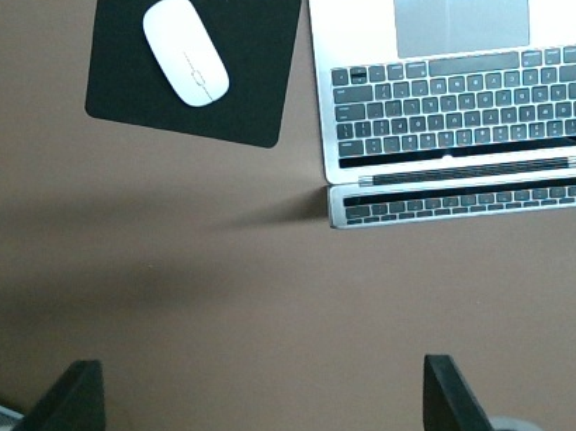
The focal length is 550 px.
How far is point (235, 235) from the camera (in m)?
0.589
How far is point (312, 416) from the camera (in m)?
0.620
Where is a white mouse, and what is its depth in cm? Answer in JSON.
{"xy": [176, 32], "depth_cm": 53.4}
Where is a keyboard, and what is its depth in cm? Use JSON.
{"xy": [507, 101], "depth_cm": 55.4}
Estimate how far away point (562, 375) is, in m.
0.606
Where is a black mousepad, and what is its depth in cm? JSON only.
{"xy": [250, 21], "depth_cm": 55.2}
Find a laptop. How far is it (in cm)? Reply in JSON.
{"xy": [467, 75], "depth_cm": 55.1}
